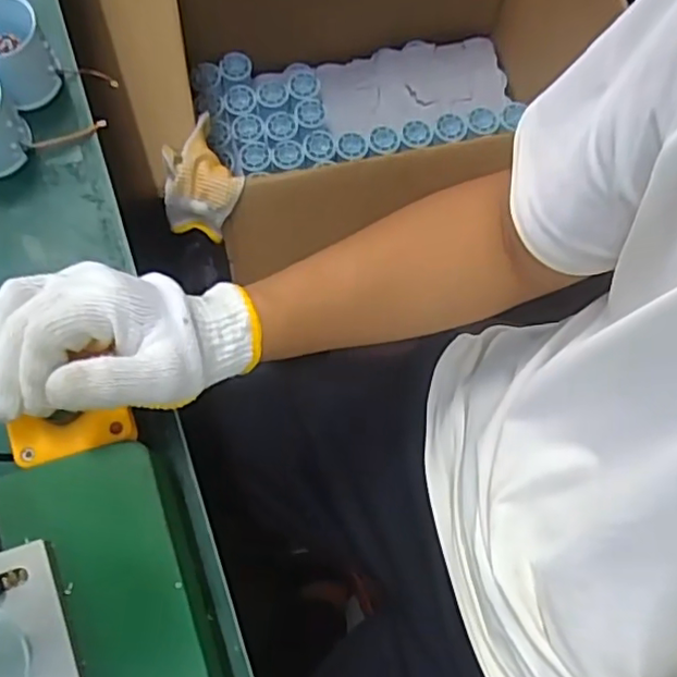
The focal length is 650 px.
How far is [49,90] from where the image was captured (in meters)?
0.476

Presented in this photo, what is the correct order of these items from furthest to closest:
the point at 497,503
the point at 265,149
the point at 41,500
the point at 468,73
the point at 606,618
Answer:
the point at 468,73, the point at 265,149, the point at 497,503, the point at 606,618, the point at 41,500

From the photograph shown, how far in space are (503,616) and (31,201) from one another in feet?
1.479

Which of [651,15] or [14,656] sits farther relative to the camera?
[651,15]

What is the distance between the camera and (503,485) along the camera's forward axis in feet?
1.474

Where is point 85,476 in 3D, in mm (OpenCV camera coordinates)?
(-135, 73, 328)

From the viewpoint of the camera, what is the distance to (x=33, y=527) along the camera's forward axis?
1.046 feet

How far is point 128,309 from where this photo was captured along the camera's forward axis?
13.22 inches

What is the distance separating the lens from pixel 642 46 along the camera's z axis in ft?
1.073

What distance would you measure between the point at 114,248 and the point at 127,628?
257 millimetres

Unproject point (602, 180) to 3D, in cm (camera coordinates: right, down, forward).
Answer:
(12.9, -7.6, 35.0)

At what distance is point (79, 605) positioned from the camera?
310 millimetres

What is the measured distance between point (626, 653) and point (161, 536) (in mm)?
289

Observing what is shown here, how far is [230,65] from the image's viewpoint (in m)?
1.237

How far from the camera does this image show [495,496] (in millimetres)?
452

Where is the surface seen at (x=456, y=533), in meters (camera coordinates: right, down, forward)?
(0.094, 0.158, 0.522)

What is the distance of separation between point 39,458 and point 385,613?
0.346 meters

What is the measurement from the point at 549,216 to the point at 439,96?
3.195 ft

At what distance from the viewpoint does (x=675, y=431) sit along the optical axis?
30.6 centimetres

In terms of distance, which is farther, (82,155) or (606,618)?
(82,155)

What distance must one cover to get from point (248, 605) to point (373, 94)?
940mm

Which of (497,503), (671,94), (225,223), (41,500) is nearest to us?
(671,94)

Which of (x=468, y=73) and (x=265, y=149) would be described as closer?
(x=265, y=149)
